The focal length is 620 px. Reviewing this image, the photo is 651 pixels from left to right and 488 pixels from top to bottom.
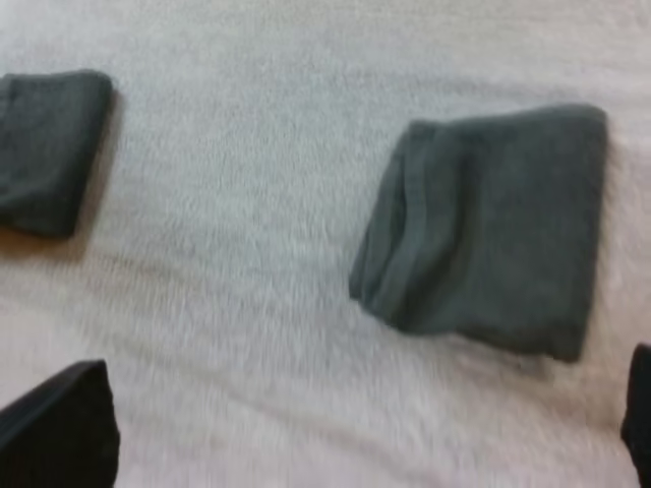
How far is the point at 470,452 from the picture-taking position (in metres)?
0.38

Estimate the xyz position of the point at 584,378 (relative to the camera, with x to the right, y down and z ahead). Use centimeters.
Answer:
(14.8, 7.4, 36.8)

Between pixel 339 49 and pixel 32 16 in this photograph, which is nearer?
pixel 339 49

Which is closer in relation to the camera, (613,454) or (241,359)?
(613,454)

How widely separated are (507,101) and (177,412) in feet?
1.06

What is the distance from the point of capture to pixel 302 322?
438 millimetres

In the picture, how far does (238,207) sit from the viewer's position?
0.48m

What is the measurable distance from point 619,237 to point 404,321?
142mm

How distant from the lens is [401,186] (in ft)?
1.43

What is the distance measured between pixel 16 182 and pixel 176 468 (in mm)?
265

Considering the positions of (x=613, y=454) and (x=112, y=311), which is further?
(x=112, y=311)

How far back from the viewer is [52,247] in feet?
1.74

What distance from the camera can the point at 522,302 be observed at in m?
0.39

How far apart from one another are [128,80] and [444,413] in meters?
0.39

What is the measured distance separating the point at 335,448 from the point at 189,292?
6.42 inches

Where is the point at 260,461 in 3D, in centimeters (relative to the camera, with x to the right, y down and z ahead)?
(-4.9, 14.2, 42.6)

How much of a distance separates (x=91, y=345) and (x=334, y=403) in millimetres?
210

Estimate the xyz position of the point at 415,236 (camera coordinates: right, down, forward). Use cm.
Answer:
(5.6, -1.2, 42.1)

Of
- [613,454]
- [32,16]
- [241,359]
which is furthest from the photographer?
[32,16]

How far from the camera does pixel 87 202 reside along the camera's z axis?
528mm

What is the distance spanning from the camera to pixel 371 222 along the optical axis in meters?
0.43

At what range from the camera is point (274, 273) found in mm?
455

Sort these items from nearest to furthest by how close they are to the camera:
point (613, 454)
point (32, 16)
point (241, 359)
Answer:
point (613, 454), point (241, 359), point (32, 16)
